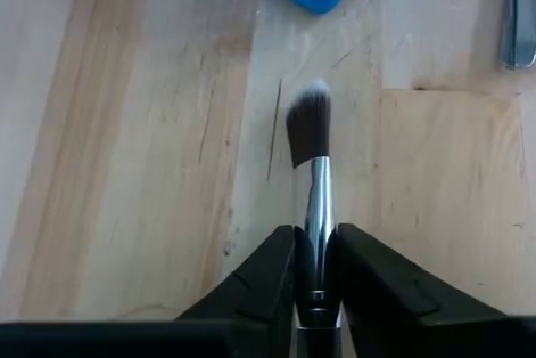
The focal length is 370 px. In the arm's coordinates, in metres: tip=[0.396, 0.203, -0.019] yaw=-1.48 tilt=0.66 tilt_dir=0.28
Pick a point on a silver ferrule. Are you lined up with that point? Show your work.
Silver ferrule: pixel (319, 247)
Going straight down, the gripper lands at: (321, 248)
Error right in the image ≈ 0.001 m
Error up in the image ≈ -0.002 m
Image right, in the arm's axes = (cos(yaw), sin(yaw)) = (cos(-1.48), sin(-1.48)) = (0.091, -0.996)
Image up, in the arm's axes = (-sin(yaw), cos(yaw)) = (0.996, 0.091)
Move = error right × image right + error up × image up = 0.001 × (0.091, -0.996) + (-0.002) × (0.996, 0.091) = (-0.002, -0.001) m
Goal = tip + move = (0.396, 0.203) + (-0.002, -0.001) = (0.394, 0.202) m
Distance to move = √((-0.002)² + (-0.001)²) = 0.002 m
Lined up (within 0.02 m)? 0.002 < 0.02, so yes
